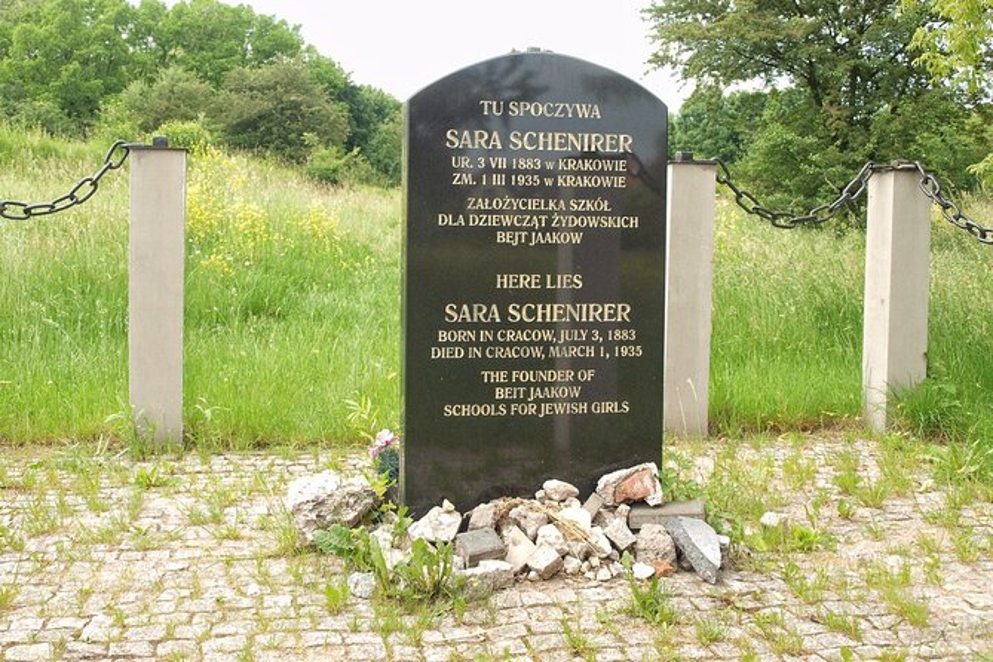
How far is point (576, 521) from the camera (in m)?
4.61
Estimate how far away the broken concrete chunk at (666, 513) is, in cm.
468.8
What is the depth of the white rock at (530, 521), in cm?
460.2
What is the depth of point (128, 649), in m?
3.49
